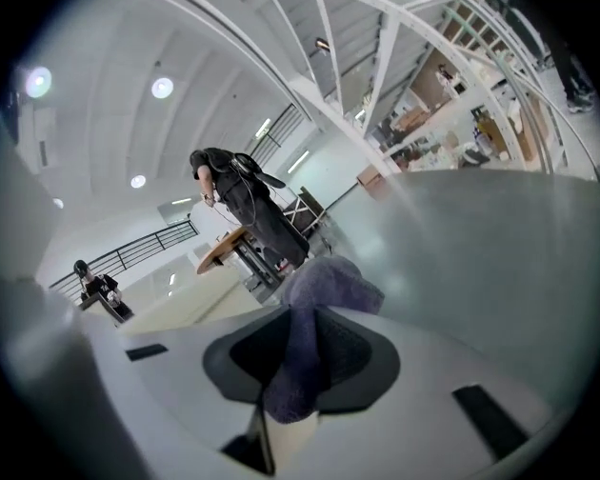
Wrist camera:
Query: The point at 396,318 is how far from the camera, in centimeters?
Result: Approx. 32.0 cm
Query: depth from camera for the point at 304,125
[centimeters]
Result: Approx. 380.6 cm
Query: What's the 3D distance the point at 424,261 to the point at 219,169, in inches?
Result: Approx. 56.5 in
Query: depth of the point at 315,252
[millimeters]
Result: Approx. 1598 mm
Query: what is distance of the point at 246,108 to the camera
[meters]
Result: Approx. 4.471 m
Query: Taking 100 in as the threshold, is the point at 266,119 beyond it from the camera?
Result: Yes
